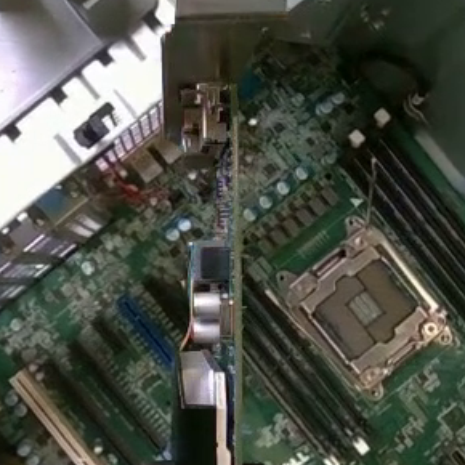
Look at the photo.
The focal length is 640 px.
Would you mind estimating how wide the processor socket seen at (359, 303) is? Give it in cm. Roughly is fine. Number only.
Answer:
8
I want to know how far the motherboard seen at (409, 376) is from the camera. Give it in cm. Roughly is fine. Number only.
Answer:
40
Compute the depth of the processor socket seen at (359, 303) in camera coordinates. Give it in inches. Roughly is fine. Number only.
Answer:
16
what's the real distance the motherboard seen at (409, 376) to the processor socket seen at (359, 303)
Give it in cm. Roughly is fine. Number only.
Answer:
6
